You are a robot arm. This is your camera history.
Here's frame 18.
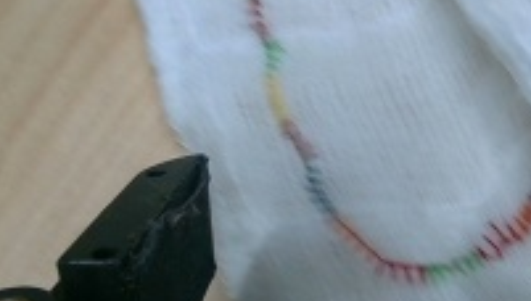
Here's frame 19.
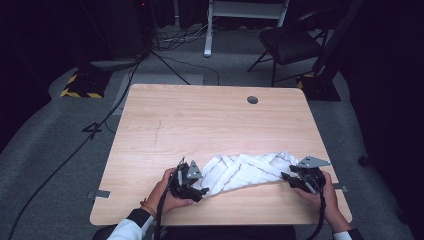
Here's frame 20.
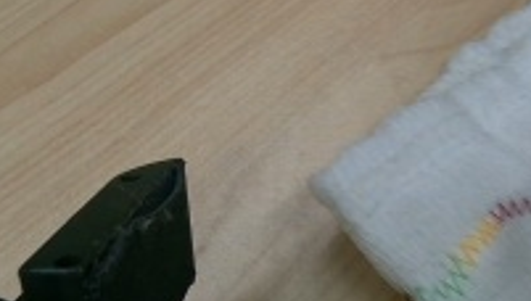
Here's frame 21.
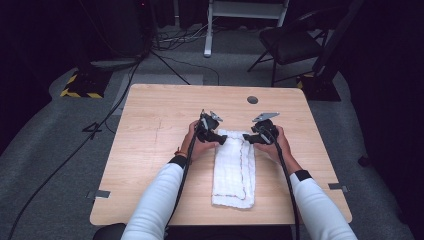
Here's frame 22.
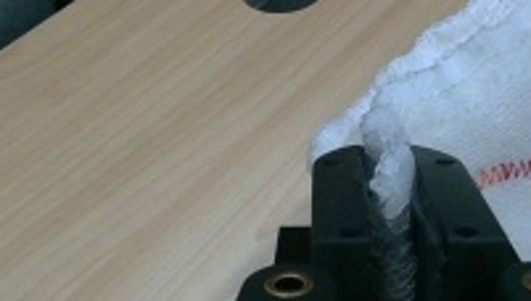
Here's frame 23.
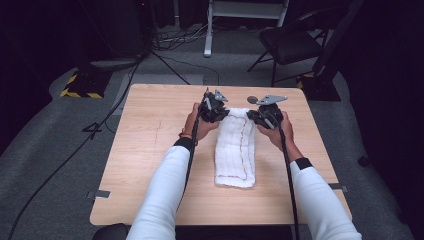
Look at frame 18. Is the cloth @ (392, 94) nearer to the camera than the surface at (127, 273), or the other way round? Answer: The surface at (127, 273)
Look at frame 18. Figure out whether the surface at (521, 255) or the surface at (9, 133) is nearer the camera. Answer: The surface at (521, 255)
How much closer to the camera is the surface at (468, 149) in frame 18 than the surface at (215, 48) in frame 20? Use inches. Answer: 2.0 inches
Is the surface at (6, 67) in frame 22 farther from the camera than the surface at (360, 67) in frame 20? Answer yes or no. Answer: Yes
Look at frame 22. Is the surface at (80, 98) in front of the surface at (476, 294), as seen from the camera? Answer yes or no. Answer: No
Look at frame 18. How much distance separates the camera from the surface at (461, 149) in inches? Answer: About 4.0 inches
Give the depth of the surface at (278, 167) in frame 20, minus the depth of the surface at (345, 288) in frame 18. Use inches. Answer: 1.5 inches
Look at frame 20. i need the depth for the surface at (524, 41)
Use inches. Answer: About 5.0 inches
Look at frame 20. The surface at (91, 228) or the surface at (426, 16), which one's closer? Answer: The surface at (91, 228)
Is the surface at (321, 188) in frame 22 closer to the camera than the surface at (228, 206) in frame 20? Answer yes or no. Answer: Yes
